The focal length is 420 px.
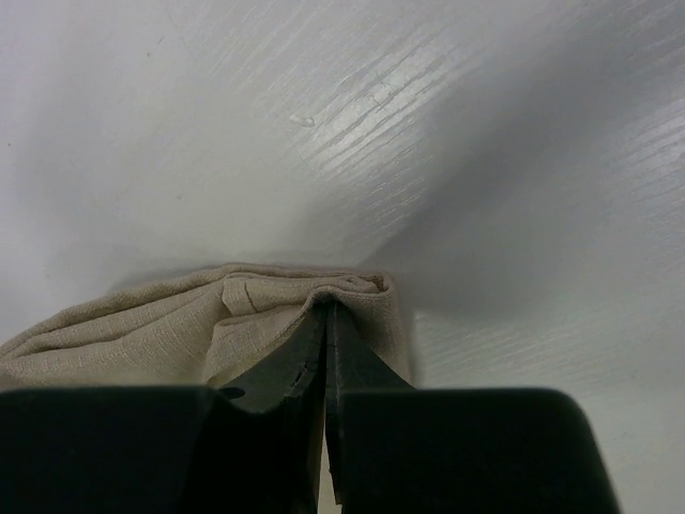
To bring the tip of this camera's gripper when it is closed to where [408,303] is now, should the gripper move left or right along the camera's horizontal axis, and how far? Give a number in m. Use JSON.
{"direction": "right", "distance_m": 0.027}

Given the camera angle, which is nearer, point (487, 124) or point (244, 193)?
point (487, 124)

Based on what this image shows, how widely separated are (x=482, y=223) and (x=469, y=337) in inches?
1.63

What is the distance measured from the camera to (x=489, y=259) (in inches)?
4.92

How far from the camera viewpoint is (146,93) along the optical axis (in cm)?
14.1

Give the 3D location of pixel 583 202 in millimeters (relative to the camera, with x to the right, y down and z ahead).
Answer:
(62, -15, 109)

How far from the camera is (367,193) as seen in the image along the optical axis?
129 mm

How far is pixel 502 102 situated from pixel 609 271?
55mm

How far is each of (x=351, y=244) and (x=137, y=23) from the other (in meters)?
0.096

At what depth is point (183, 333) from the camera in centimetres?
16.9

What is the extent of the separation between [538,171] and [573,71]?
0.024 meters

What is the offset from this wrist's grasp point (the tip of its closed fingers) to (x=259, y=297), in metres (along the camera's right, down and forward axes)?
(-0.026, -0.006, 0.005)

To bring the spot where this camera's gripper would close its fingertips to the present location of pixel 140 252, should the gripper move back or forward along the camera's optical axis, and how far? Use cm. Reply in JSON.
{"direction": "forward", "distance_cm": 3.0}

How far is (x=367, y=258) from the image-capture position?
0.459 ft

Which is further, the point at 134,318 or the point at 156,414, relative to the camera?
the point at 134,318

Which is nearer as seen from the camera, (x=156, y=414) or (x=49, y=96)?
(x=156, y=414)

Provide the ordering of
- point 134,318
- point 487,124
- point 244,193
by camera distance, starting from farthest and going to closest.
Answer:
point 134,318 → point 244,193 → point 487,124

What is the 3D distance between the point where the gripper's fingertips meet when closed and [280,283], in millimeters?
21

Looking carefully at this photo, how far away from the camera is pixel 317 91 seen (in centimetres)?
12.0

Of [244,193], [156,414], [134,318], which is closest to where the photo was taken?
[156,414]

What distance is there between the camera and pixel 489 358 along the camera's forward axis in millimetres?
141

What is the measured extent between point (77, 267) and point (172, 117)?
0.105 metres

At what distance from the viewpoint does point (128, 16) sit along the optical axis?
13.0 cm

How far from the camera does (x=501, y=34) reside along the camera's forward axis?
9.8cm

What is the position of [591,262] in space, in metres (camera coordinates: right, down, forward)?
(0.068, 0.001, 0.115)

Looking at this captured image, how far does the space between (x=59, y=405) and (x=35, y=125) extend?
0.179 m

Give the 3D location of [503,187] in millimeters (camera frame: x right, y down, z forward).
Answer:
(43, -19, 114)
